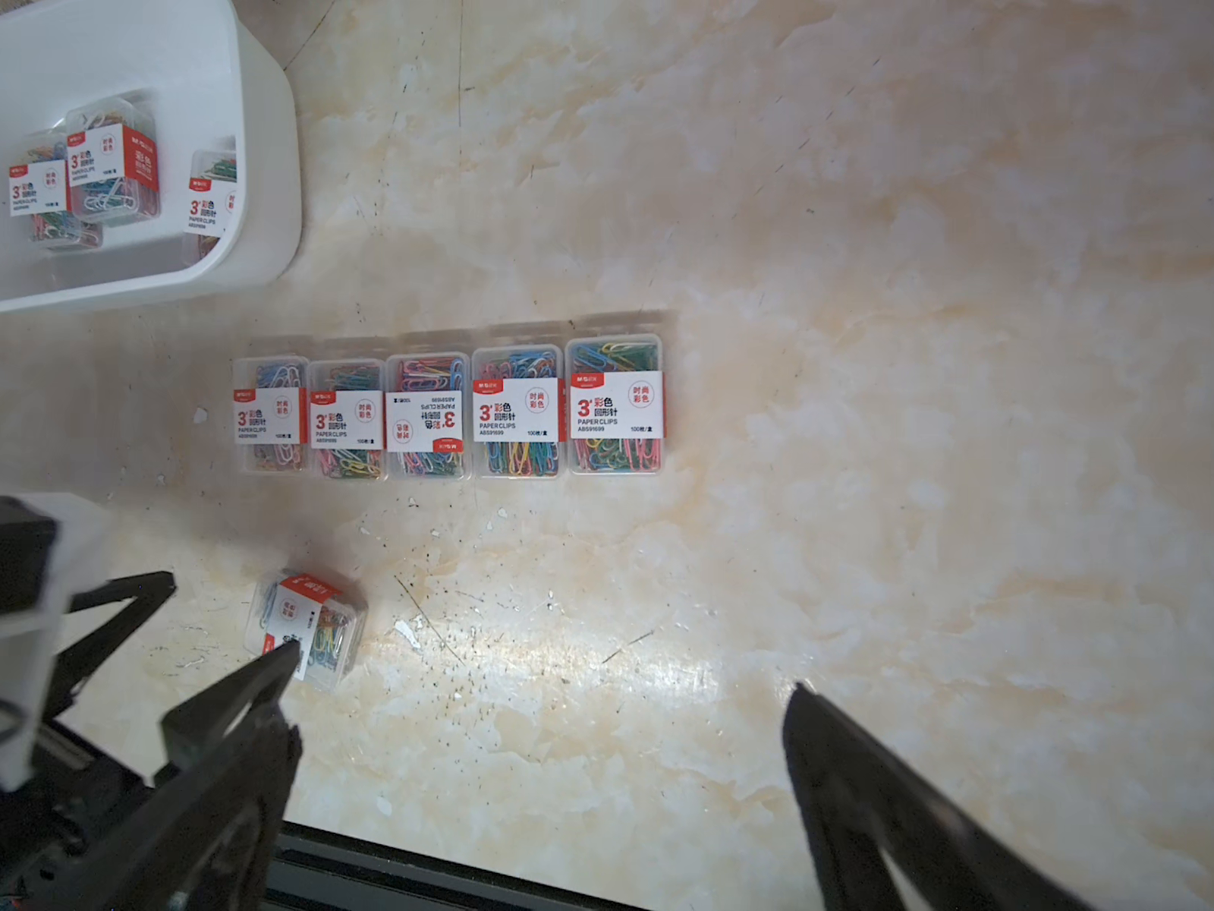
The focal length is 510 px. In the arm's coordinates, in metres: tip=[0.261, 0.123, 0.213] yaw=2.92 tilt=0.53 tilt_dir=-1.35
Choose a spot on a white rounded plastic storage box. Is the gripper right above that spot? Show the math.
White rounded plastic storage box: pixel (173, 55)
Spot straight below the gripper: (629, 539)
Gap right in the image: about -0.291 m
Gap up in the image: about 0.285 m
Image right, in the arm's axes = (cos(yaw), sin(yaw)) = (cos(2.92), sin(2.92)) = (-0.976, 0.220)
Image up, in the arm's axes = (-sin(yaw), cos(yaw)) = (-0.220, -0.976)
Move = gap right * image right + gap up * image up = -0.291 * (-0.976, 0.220) + 0.285 * (-0.220, -0.976) = (0.221, -0.342) m
Target = tip + move = (0.261, 0.123) + (0.221, -0.342) = (0.482, -0.219) m
Distance to move = sqrt(0.221^2 + (-0.342)^2) = 0.407 m
Lined up (within 0.02 m)? 0.407 >= 0.02, so no
